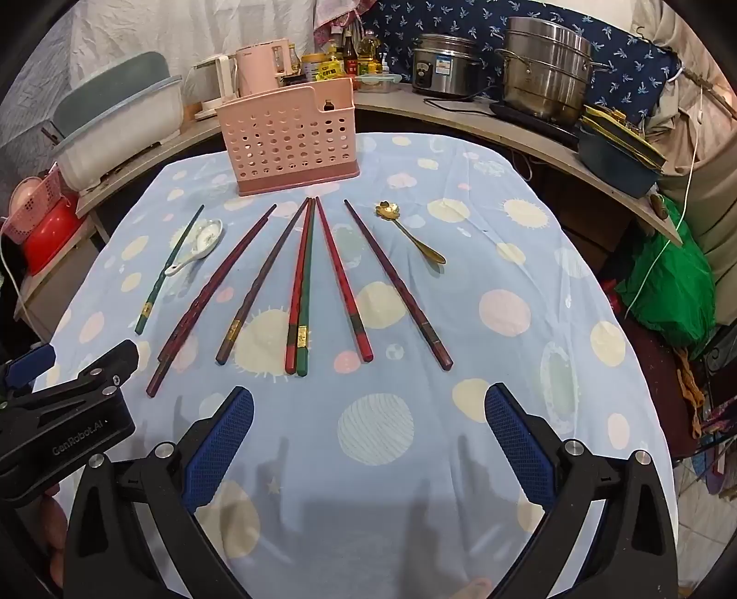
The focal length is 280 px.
### Estimate the true distance between point [453, 491] and point [512, 529]. I need it in cm.
4.9 cm

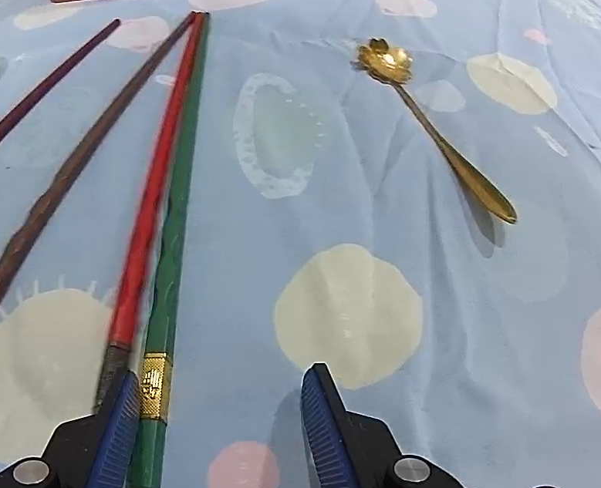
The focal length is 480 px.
### Estimate the true distance between point [244, 398] and point [365, 304]. I need it in cm.
4.7 cm

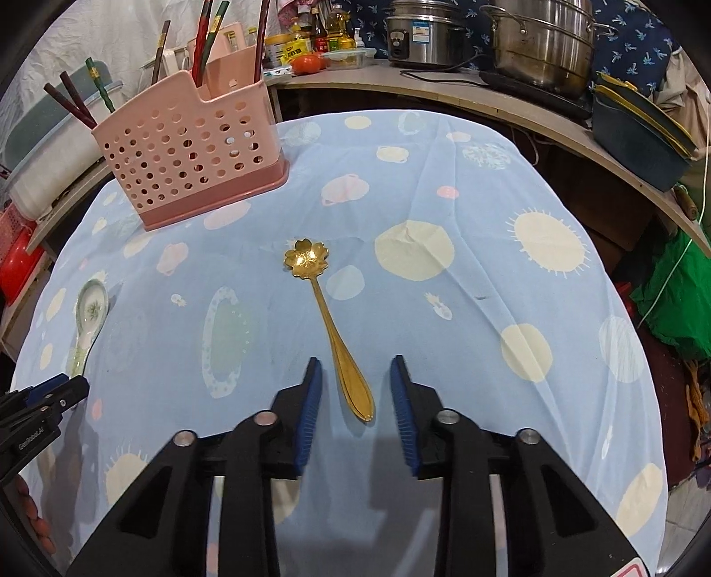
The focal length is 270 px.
### Estimate the true distance between point [419, 180] and point [172, 254]. I need it in cm.
22.8 cm

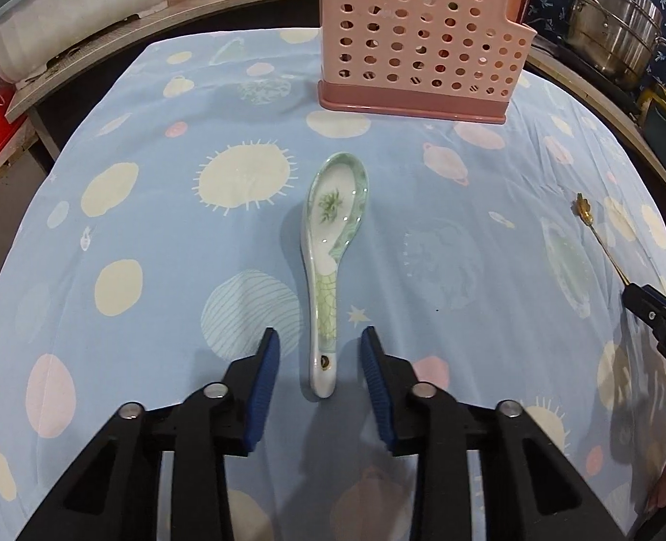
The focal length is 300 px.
### Estimate the true distance between point [389, 157] and point [411, 282]. I need it in cm.
9.3 cm

